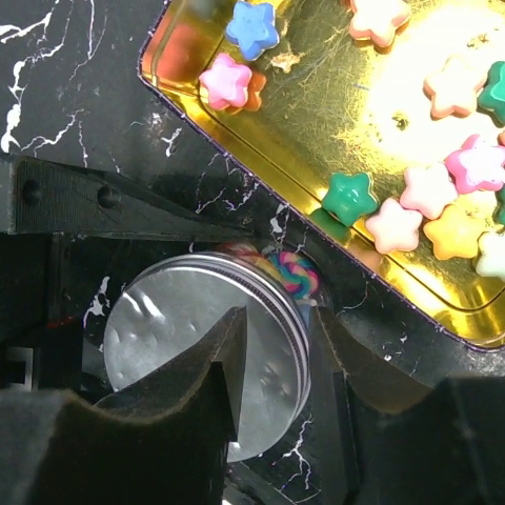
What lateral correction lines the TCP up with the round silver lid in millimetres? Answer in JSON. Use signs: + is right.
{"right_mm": -35}
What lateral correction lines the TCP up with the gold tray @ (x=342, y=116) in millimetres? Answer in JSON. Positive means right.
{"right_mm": 30}
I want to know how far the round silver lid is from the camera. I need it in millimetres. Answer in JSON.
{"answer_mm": 168}
